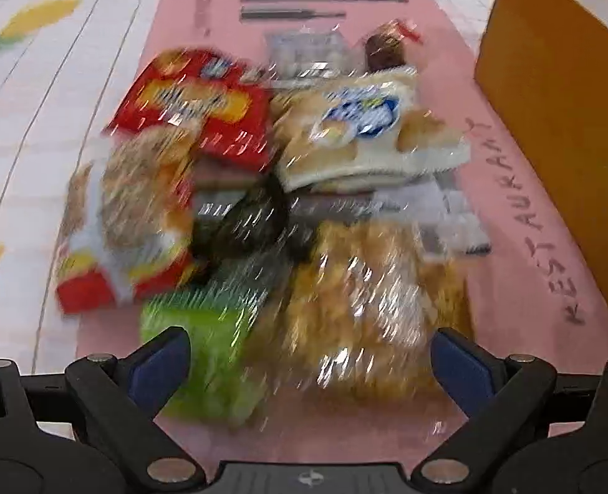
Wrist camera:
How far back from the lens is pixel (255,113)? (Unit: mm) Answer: 257 mm
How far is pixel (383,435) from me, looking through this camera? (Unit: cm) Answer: 17.3 cm
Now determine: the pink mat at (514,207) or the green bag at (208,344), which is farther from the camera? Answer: the pink mat
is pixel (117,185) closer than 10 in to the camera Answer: yes
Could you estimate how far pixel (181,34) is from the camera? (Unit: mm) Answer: 357 mm
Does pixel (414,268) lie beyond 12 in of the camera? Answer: no
